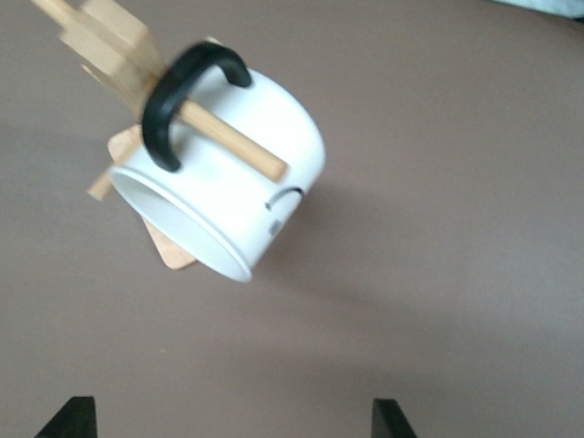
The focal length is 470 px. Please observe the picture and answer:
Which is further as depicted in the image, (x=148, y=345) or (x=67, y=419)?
(x=148, y=345)

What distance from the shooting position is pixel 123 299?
503mm

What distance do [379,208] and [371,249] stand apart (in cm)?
4.6

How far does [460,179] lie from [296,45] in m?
0.24

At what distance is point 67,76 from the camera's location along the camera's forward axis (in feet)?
1.70

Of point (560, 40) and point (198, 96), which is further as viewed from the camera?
point (560, 40)

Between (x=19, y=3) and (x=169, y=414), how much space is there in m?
0.49

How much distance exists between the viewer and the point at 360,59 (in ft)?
1.77

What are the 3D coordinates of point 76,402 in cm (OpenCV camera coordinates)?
(-6.6, 5.6, 13.6)

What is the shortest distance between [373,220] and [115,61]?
1.266 feet

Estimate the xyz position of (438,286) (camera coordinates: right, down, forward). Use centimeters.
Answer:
(16.2, 7.5, 52.7)

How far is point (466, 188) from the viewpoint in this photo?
537mm

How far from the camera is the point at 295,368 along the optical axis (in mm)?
510

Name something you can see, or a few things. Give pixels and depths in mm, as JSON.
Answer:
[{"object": "cup", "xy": [236, 180], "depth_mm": 227}]

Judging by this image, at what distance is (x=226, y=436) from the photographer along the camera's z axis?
0.50 meters

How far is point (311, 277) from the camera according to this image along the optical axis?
20.41 inches

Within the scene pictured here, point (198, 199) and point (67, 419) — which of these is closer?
point (67, 419)

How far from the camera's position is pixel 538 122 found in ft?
1.80
